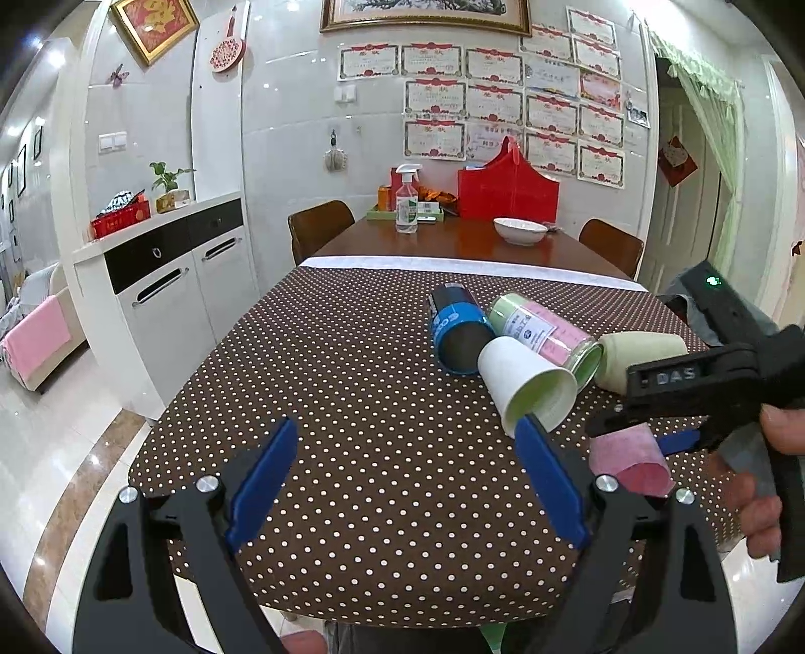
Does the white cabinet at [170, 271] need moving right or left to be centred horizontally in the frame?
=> Right.
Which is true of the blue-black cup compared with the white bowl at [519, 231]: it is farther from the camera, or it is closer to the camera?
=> Closer.
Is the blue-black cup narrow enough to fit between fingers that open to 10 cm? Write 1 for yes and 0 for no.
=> 1
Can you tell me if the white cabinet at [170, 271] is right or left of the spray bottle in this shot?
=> Left.
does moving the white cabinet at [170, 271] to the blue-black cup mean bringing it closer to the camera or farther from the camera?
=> Closer.
